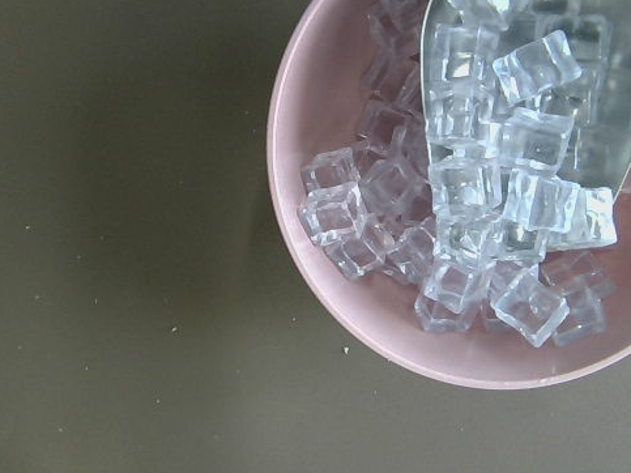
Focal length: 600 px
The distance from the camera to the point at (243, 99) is 330 mm.
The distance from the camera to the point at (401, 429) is 357 mm.
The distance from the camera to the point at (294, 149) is 270 mm.
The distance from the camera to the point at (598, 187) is 255 mm.
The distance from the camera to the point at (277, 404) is 353 mm.
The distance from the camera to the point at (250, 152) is 334 mm.
